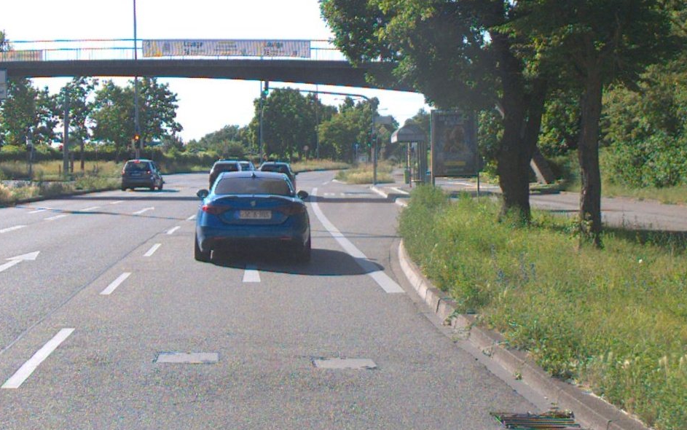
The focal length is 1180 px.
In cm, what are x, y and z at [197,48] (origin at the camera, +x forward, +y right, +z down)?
(5522, -690, -752)

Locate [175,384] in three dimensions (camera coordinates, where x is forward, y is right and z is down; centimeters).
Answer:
(854, -122, 118)

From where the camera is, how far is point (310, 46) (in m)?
55.4

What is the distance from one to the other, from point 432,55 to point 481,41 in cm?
111

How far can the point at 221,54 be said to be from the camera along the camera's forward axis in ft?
181

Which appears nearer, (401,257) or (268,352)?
(268,352)

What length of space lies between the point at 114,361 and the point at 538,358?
10.9ft

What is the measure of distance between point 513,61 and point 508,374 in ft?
48.6

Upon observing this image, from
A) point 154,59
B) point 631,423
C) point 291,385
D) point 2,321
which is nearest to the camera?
point 631,423

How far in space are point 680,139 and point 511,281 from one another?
2386 cm

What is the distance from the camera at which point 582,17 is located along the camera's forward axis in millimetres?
18016

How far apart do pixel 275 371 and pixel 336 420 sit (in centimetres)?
172

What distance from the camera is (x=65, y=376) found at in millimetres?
8604

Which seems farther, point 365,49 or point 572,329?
point 365,49

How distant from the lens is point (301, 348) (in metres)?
10.4

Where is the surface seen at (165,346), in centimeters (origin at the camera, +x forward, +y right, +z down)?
(1030, -157, 110)

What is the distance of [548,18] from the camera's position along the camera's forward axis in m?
18.3

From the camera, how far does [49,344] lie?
10.3 meters

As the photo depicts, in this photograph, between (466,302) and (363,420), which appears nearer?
(363,420)

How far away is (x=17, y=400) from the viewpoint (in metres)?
7.76

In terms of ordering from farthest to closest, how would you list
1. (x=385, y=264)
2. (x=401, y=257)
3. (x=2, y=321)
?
(x=401, y=257)
(x=385, y=264)
(x=2, y=321)

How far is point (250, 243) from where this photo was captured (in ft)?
58.3

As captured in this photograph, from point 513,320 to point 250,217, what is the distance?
26.8 ft
